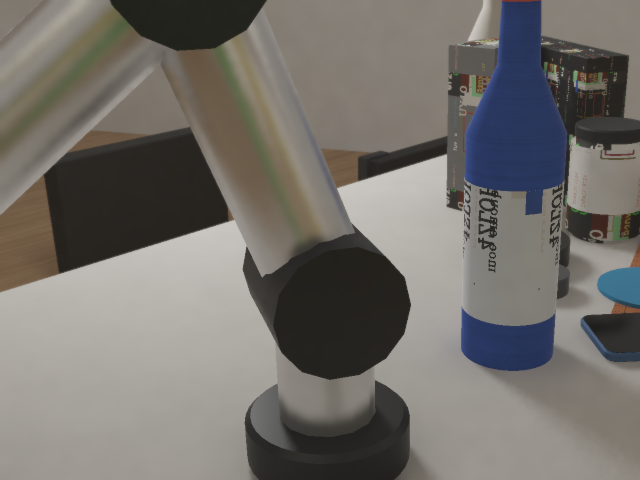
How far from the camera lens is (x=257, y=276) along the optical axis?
20.59 inches

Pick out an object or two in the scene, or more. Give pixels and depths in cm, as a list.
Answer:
- jar (604,180): 90.2 cm

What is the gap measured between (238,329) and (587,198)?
1.371 ft

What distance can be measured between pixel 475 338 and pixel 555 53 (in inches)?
19.79

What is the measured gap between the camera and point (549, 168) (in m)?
0.620

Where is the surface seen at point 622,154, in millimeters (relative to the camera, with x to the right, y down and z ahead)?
(320, -91, 889)

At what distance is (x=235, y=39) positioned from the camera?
1.433ft

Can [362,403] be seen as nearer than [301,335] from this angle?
No

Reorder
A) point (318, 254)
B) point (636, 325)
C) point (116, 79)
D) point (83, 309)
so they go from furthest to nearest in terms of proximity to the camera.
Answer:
point (83, 309), point (636, 325), point (318, 254), point (116, 79)

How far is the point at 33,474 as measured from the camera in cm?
56.6

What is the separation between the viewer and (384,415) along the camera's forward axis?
1.816 ft

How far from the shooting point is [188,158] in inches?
100.35

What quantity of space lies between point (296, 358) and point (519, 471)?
0.576 ft

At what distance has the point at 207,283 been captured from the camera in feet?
2.843

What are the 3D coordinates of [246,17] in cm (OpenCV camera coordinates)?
(-3.7, -11.1, 42.0)

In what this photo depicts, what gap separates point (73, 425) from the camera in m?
0.621

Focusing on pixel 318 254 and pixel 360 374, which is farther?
pixel 360 374

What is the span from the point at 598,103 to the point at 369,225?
0.305m
